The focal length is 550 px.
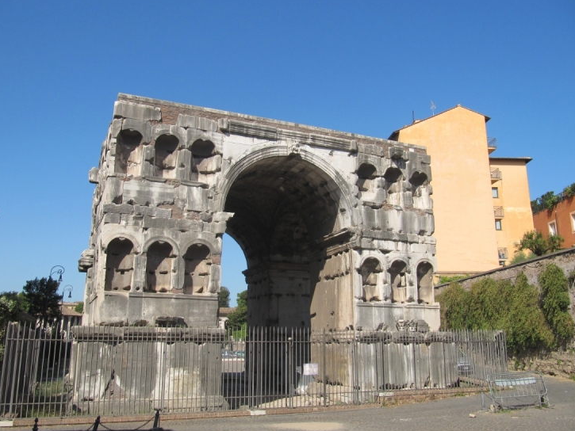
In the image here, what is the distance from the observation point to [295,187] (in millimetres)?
17026

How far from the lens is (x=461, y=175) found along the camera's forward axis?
3146 cm

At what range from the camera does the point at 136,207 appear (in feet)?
42.7

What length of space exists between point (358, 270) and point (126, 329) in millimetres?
6270

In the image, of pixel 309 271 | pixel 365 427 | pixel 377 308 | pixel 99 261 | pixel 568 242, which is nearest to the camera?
pixel 365 427

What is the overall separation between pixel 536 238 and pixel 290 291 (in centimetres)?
1807

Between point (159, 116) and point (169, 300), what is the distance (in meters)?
4.61

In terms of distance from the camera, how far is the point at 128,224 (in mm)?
12842

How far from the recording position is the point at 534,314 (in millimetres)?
18041

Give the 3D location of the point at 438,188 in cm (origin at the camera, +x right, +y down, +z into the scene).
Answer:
(845, -149, 3105)

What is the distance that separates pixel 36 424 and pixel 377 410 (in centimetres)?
756

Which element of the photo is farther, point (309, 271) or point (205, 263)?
point (309, 271)

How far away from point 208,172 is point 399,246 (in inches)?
228

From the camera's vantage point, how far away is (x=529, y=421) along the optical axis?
33.7 feet

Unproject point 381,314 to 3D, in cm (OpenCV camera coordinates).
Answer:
(254, 268, 1488)

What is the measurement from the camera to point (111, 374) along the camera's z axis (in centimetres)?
1155

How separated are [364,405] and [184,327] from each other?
4.70m

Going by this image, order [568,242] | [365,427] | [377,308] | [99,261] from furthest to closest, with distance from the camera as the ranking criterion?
[568,242]
[377,308]
[99,261]
[365,427]

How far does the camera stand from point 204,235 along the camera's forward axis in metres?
13.4

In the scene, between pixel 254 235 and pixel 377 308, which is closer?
pixel 377 308

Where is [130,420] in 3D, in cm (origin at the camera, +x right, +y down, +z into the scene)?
(-311, 405, 1091)

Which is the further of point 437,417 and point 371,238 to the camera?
point 371,238

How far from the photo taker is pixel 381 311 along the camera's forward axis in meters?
14.9
